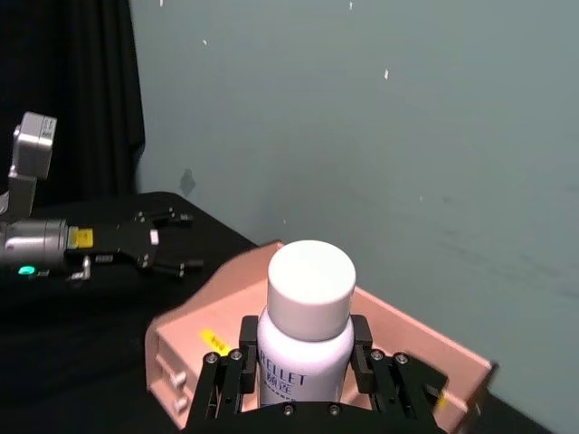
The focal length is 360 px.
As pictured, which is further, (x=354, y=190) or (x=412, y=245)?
(x=354, y=190)

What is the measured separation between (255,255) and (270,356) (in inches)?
12.06

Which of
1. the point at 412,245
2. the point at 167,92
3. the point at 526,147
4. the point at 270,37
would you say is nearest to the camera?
the point at 526,147

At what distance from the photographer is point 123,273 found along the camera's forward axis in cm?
58.6

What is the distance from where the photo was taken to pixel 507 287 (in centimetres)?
43.6

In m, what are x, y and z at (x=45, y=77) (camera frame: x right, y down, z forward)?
(-0.603, -0.350, 0.881)

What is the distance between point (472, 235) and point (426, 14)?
0.921 feet

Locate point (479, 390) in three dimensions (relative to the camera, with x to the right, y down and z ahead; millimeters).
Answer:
(153, 138, 282)

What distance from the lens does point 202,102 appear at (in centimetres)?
78.9

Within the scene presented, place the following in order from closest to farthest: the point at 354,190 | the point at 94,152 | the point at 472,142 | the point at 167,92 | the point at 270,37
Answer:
the point at 472,142, the point at 354,190, the point at 270,37, the point at 167,92, the point at 94,152

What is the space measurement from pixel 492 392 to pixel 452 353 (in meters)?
0.218

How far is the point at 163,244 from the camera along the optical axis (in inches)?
27.31

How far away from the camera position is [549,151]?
379 millimetres

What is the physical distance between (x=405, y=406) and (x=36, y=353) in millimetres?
456

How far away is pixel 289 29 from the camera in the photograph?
0.581 m

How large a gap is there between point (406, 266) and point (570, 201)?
0.214 metres

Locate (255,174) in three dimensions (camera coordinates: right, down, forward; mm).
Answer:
(-63, -85, 717)

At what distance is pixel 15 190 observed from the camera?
13.18 inches

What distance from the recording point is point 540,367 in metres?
0.428

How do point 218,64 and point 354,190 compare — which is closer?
point 354,190

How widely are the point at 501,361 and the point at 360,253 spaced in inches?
9.34

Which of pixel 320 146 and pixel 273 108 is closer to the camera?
pixel 320 146

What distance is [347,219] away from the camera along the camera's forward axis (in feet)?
1.909
